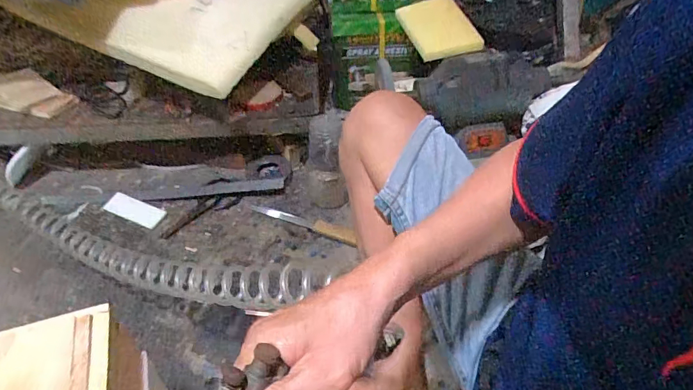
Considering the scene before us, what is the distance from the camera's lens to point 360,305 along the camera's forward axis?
0.897ft

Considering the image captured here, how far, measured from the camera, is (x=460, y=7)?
1.137 metres

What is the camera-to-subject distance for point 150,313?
32.03 inches

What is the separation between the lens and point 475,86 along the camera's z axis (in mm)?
943

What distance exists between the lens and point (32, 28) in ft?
3.049

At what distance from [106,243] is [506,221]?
2.583 ft

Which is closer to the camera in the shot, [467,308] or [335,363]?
[335,363]

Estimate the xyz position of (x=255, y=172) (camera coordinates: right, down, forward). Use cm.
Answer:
(-22.4, -5.6, 109.4)

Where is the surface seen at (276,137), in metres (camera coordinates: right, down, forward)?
(-0.163, -0.134, 1.031)

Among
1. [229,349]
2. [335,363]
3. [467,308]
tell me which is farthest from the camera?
[229,349]

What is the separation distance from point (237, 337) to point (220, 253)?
0.184 meters

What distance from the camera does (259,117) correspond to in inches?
38.78

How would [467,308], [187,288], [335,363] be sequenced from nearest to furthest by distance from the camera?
[335,363]
[467,308]
[187,288]

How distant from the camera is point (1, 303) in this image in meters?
0.813

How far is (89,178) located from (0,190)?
0.187 meters

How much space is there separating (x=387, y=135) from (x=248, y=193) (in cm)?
57.7

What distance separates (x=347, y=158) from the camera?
0.562 meters

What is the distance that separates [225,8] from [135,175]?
1.512 feet

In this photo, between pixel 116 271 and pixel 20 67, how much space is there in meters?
0.629

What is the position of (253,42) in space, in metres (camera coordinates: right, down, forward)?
(-0.251, -0.413, 1.202)

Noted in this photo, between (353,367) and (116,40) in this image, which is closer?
(353,367)

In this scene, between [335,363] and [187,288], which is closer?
[335,363]

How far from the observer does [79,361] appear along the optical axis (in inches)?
16.01
